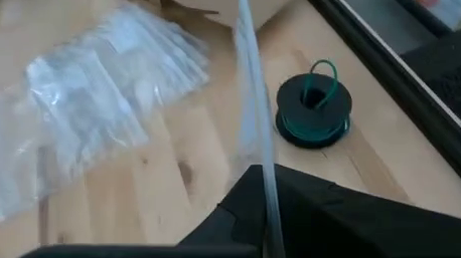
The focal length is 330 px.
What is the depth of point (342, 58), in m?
0.374
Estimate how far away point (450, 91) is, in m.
0.513
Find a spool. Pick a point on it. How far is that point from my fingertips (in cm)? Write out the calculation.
Where the fingertips would meet: at (264, 175), depth ≈ 10.9 cm
Spool: at (314, 97), depth ≈ 30.6 cm
Ahead = object depth - fingertip depth = 30.6 - 10.9 = 19.7 cm
Right of the fingertips ≈ 6.6 cm
Down from the fingertips ≈ -3.9 cm
Total distance = √(ahead² + right² + down²) = √(19.7² + 6.6² + (-3.9)²) = 21.1 cm
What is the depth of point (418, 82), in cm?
32.6
